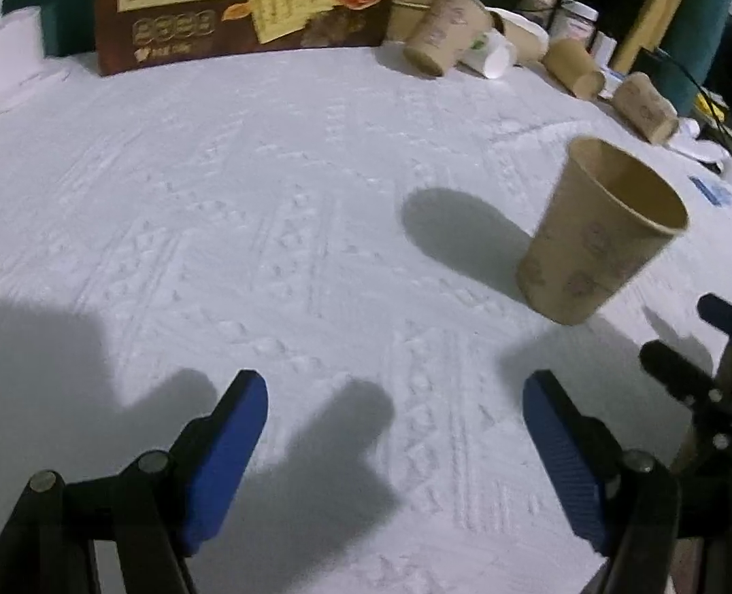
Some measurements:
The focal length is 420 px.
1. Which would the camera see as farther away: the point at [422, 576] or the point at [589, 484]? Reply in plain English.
I think the point at [422, 576].
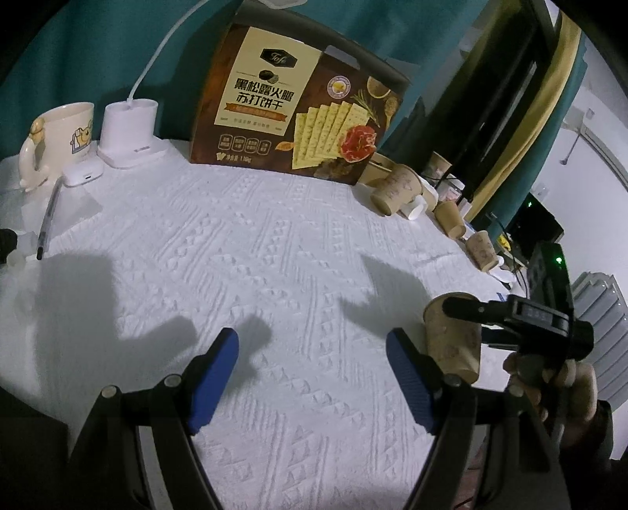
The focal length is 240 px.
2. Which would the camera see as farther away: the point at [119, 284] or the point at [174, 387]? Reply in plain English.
I think the point at [119, 284].
